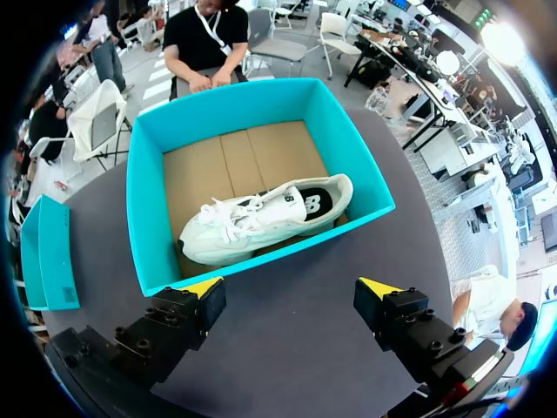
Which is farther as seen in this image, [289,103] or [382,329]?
[289,103]

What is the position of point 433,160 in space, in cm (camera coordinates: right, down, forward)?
(162.0, -61.0, 155.5)

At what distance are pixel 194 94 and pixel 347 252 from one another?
42.8cm

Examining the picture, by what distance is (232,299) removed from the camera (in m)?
0.298

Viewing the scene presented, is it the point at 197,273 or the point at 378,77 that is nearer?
the point at 197,273

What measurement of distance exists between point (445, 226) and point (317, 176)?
1972 mm

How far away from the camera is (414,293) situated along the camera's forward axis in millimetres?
71

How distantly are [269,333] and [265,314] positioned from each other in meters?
0.042

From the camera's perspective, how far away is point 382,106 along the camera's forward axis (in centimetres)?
154.8

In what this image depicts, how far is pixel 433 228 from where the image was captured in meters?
0.440

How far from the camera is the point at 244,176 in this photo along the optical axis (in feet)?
1.176

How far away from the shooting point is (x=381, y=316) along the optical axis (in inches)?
2.95

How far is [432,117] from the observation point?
1.483 m

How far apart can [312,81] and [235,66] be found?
0.696 m

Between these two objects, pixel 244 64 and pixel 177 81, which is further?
pixel 244 64

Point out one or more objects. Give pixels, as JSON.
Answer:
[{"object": "teal lid", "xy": [48, 252]}]

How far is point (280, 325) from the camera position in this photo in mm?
301

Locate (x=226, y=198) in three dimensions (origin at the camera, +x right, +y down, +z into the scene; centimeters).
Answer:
(-12.5, -3.2, 34.0)
